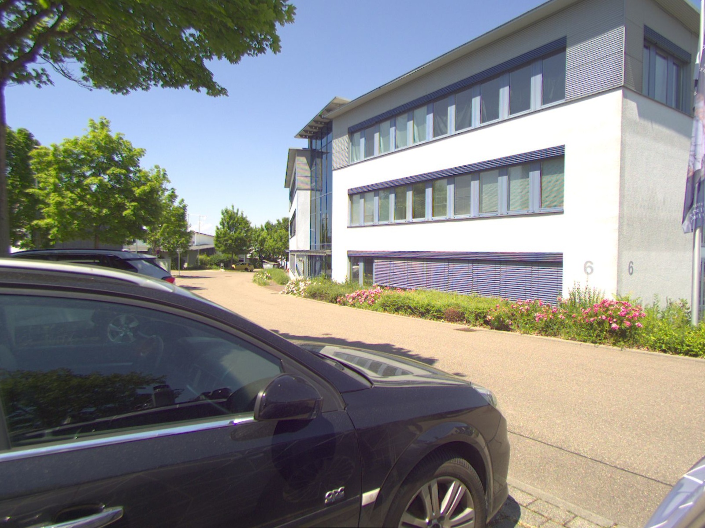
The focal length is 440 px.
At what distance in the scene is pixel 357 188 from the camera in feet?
74.9

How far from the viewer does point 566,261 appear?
13.4 m

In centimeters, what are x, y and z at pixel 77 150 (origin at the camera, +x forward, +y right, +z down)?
(2131, -1355, -541)

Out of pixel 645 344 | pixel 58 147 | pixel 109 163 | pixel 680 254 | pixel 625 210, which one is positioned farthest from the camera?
pixel 109 163

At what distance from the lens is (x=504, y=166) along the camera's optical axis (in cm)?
1546

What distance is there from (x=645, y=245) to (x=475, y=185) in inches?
231

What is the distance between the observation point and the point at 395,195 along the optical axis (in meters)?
20.6

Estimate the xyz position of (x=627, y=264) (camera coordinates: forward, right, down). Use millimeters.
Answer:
(12366, 7697, 12)

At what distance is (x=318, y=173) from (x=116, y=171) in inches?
571

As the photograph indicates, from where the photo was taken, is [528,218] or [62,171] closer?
[528,218]

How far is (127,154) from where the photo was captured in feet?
73.5

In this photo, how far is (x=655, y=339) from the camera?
830 cm

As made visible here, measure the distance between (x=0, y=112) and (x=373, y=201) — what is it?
1836 centimetres

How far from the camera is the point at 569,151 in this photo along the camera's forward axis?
13.3 m

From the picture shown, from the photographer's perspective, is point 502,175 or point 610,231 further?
point 502,175

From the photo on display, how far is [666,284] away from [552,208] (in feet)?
13.6

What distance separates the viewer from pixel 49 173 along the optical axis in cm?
2207

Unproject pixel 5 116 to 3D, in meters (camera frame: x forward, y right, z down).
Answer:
(4.29, -3.46, -1.41)

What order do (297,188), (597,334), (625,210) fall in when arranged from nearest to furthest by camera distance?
(597,334)
(625,210)
(297,188)

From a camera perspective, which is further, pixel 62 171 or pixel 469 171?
pixel 62 171

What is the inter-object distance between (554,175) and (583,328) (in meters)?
6.30

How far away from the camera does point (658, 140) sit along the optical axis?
1321cm

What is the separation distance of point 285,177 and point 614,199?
3738 cm
